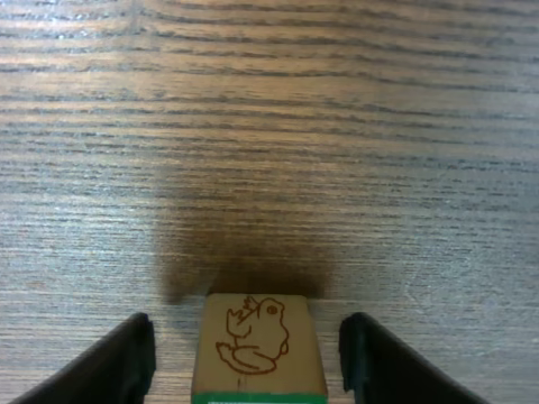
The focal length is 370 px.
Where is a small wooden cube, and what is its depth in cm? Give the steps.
Position in the image: (258, 365)
Opposite edges: (199, 349), (318, 349)
Size in pixels = 318 - 199 = 119 px
Physical size ≈ 2.8 cm
Distance from the camera = focal length × physical size / size in pixels = 370 × 2.8 / 119 = 8.7 cm
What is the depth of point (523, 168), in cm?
8.5
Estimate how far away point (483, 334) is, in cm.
11.1
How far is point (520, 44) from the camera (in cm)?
7.2
